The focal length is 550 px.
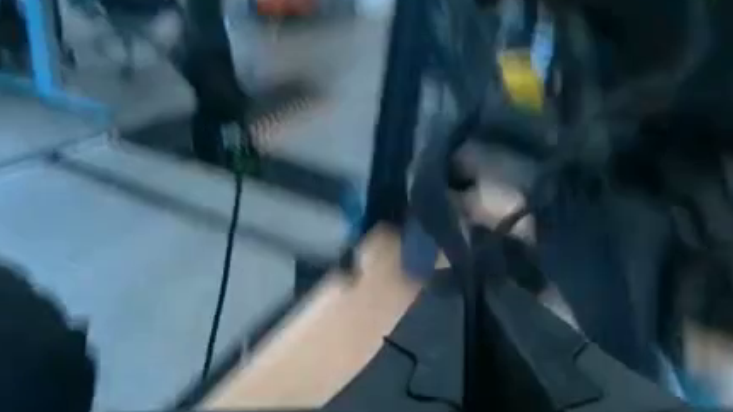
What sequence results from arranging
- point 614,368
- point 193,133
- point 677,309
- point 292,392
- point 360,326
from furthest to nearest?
1. point 193,133
2. point 360,326
3. point 292,392
4. point 677,309
5. point 614,368

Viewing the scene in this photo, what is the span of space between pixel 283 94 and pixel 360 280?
2.800 metres

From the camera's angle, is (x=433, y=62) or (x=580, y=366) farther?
(x=433, y=62)

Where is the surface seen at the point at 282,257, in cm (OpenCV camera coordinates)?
(-28.0, 17.6, 191.7)

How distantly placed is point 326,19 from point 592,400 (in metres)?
4.974

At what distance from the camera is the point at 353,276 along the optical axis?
53.9 centimetres

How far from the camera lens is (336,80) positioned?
340.5 centimetres

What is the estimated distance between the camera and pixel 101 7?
2356 millimetres

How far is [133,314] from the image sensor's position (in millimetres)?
1606

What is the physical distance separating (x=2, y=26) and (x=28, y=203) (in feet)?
3.685

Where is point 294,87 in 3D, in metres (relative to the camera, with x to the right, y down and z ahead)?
(-0.412, -0.690, 3.294)

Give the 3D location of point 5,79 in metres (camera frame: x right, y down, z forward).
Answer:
(-1.731, -0.613, 2.848)

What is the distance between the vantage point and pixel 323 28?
448.4 cm

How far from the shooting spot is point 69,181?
7.387 feet

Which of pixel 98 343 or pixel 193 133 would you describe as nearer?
pixel 193 133

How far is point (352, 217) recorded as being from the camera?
632 mm

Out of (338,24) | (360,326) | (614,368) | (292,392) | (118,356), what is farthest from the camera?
(338,24)

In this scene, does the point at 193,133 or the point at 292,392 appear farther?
the point at 193,133

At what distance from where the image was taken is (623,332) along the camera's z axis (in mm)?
186

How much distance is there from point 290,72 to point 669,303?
344.2 centimetres

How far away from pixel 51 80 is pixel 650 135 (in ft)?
10.079

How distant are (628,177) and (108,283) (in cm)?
175.3

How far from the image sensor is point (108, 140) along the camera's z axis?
8.565 ft
